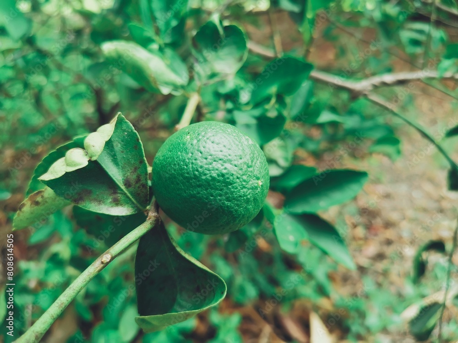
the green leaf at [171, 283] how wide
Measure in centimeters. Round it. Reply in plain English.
Somewhere near 4 centimetres.
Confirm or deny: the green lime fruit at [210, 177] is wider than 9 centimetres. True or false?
false
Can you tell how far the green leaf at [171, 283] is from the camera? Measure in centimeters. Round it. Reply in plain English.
17 centimetres or so.
